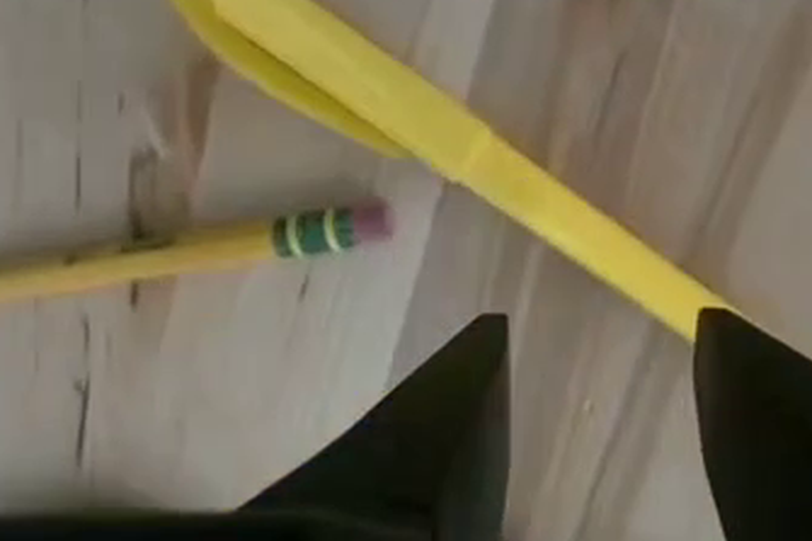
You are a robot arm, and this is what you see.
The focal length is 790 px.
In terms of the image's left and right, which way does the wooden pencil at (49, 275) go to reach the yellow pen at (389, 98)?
right
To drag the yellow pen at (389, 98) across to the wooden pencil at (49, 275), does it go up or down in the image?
down
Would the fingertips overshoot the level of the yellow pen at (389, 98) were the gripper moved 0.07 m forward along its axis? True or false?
true
